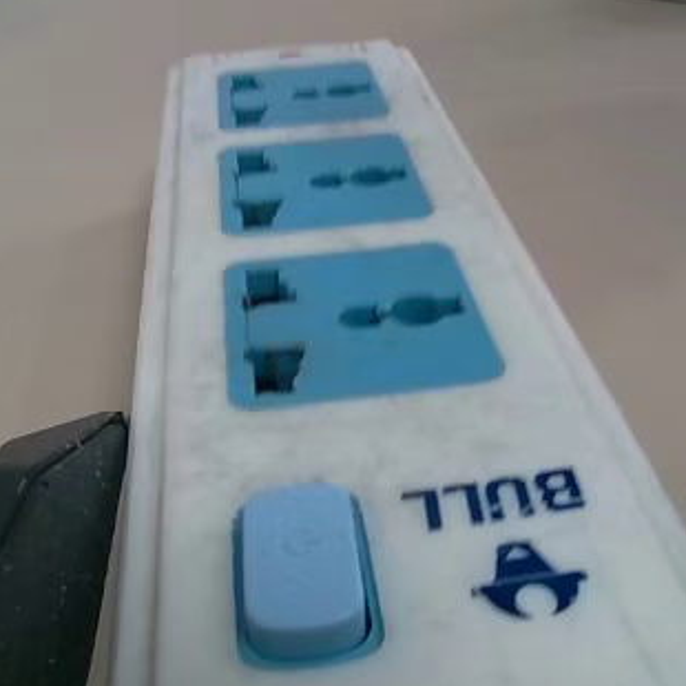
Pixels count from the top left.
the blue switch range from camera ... 3.1 inches
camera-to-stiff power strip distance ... 3.1 inches
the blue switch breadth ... 0.5 inches
